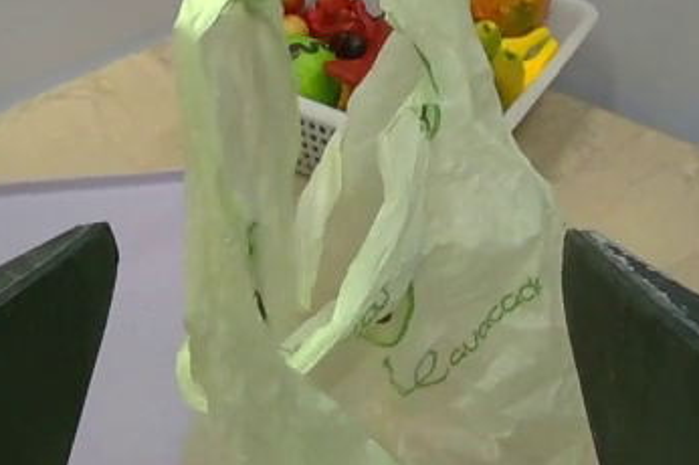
Counting only the direction the gripper points, the lilac tray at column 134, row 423 is ahead of the jaw tips by 10.0 cm.
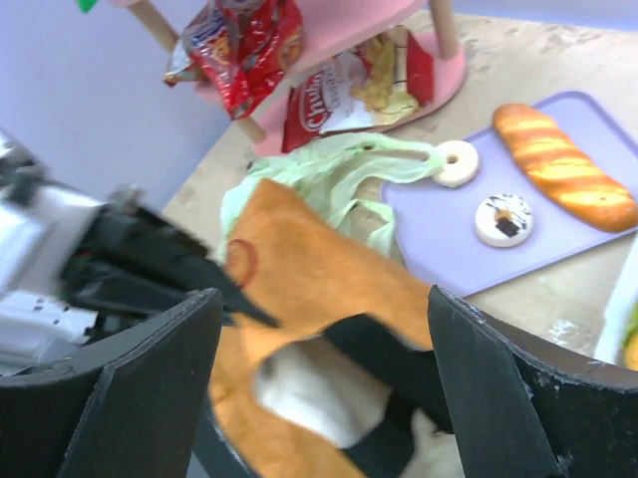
Counting only the direction the gripper points, the lilac tray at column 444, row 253 is ahead of the jaw tips by 24.1 cm.
